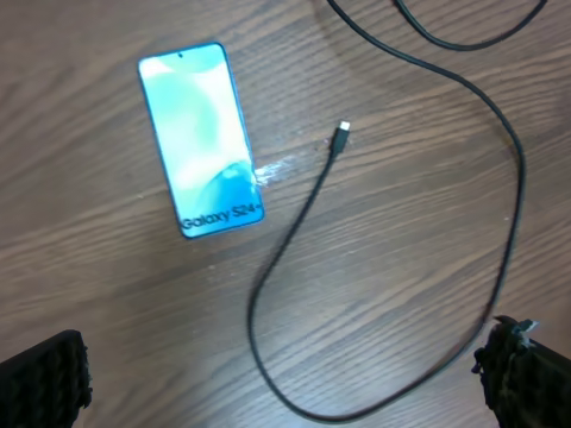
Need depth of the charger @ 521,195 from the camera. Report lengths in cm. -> 37.9
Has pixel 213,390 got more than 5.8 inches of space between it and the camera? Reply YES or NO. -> YES.
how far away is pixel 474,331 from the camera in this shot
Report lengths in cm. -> 38.9
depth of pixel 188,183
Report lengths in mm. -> 332
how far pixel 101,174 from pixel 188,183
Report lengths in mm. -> 75
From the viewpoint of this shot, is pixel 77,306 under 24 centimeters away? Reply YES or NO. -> NO.
